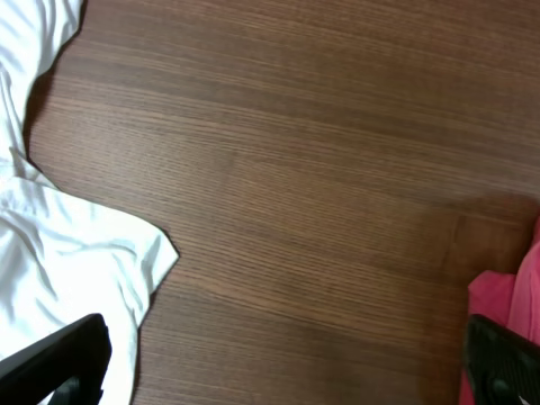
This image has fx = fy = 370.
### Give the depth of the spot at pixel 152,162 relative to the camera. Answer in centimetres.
The range from the camera to the spot at pixel 152,162 is 25.2 cm.

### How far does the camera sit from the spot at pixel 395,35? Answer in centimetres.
Measured from the camera, the spot at pixel 395,35 is 25.9 cm away.

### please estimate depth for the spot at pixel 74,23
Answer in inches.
The spot at pixel 74,23 appears at a camera distance of 9.9 in.

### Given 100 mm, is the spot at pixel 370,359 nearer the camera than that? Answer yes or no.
no

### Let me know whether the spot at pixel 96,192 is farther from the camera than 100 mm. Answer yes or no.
yes

